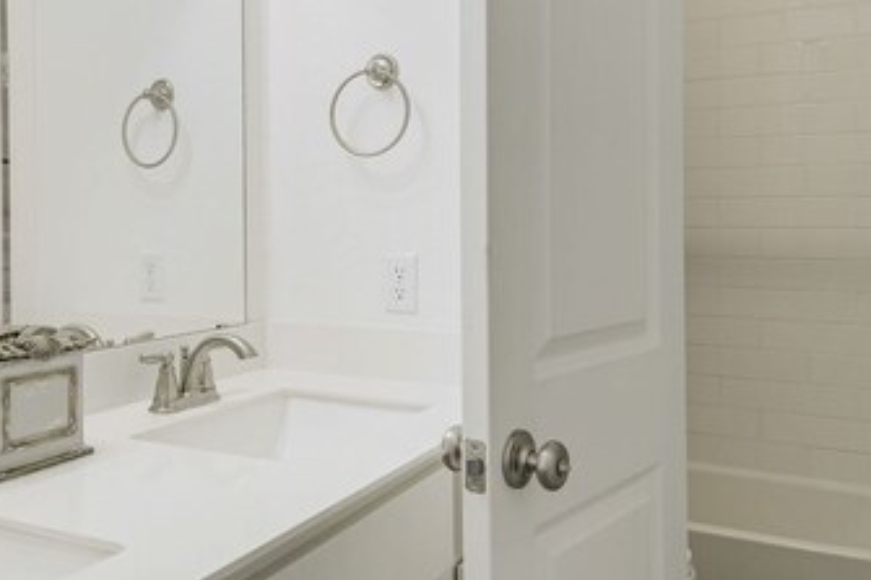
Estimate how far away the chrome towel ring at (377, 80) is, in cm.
185.7
